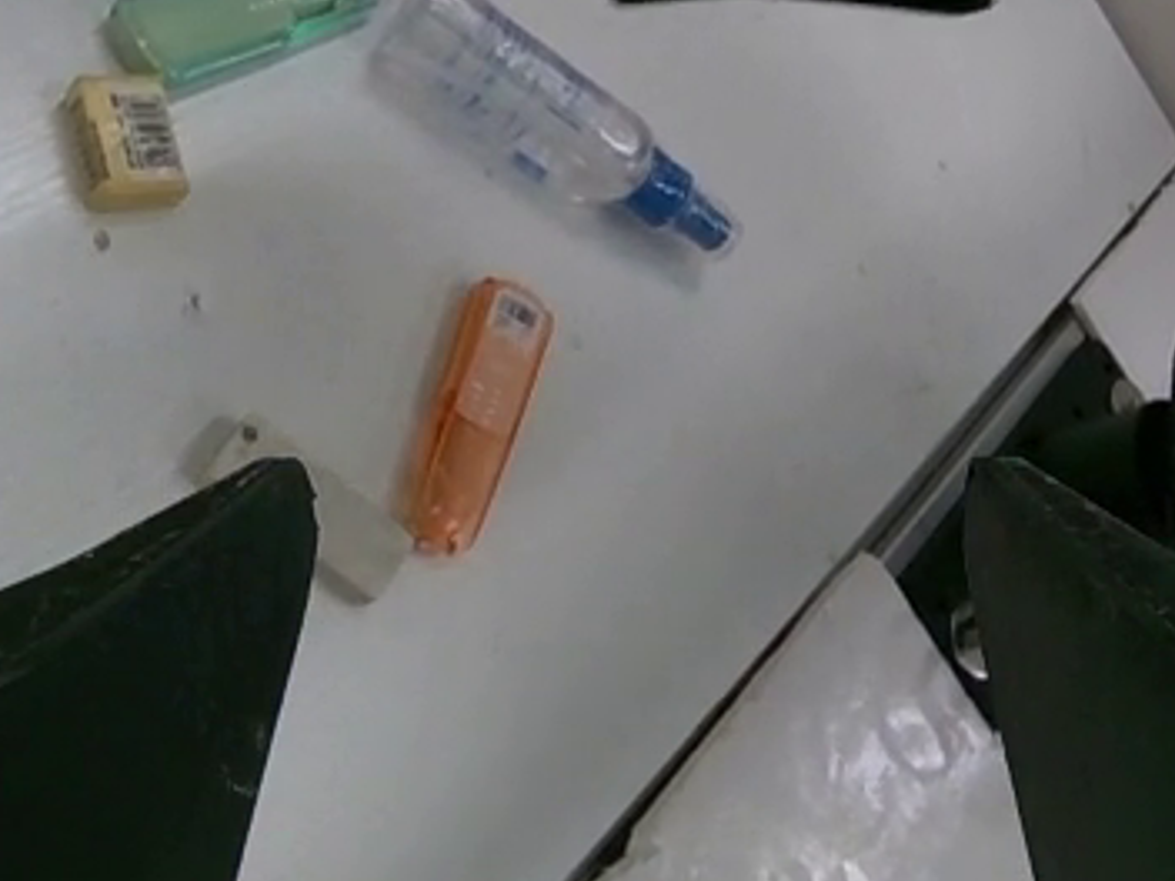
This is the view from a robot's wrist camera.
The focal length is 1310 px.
Reading the image from its left edge, does the orange highlighter at (505,332) come later than the yellowish eraser at (118,115)?
Answer: yes
Suppose someone rolled the yellowish eraser at (118,115) directly at the orange highlighter at (505,332). Would it head toward the left or right of the photo?
Answer: right
Suppose a haze effect is added that grows stronger toward the bottom of the picture; which of the yellowish eraser at (118,115) or the orange highlighter at (505,332) looks hazier?
Answer: the orange highlighter
